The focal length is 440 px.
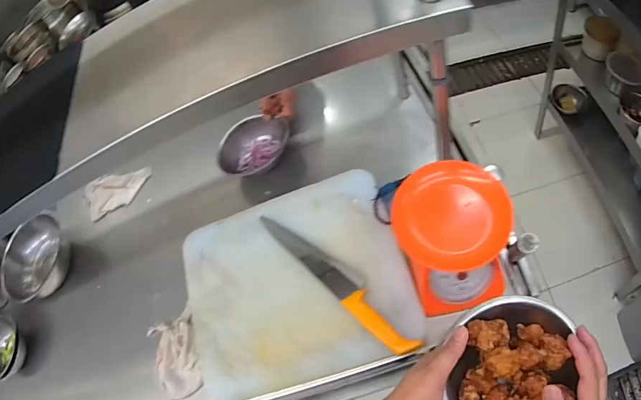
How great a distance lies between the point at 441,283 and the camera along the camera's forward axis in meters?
0.664

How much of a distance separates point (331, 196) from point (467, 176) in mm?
301

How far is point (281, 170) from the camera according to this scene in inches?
35.57

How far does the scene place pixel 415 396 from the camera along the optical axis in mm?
406

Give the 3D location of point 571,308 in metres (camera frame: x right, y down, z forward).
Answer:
(0.942, 0.375, 1.414)

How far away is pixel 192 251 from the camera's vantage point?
32.45 inches

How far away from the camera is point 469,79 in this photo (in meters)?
2.034

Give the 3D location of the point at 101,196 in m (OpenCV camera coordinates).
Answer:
(-0.538, -0.025, 0.988)

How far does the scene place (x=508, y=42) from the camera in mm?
2073

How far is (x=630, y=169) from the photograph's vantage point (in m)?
1.330

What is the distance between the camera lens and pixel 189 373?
2.337 feet

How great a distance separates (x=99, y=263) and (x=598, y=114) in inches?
69.43

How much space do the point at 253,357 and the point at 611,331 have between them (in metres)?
1.338

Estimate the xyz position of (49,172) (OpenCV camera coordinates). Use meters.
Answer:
(-0.335, -0.046, 0.472)

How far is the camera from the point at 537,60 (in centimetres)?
196.9
